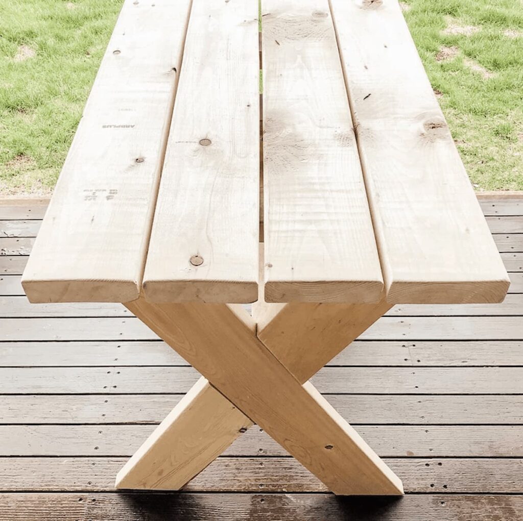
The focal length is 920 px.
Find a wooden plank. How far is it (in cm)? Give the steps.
Location: (267, 396)
Endpoints: (142, 298), (399, 495)
Apparent size = √((399 − 142)² + (495 − 298)²) = 324 px
True size ≈ 63.0 cm
Depth = focal length × true size ÷ apparent size = 920 × 63.0 ÷ 324 = 178.9 cm
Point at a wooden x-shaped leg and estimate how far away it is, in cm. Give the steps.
Location: (257, 392)
Endpoints: (192, 388), (399, 480)
Apparent size = √((399 − 192)² + (480 − 388)²) = 227 px
True size ≈ 44.3 cm
Depth = focal length × true size ÷ apparent size = 920 × 44.3 ÷ 227 = 179.5 cm
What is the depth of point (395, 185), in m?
1.634
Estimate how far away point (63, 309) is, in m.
2.574
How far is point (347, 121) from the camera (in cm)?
177.2
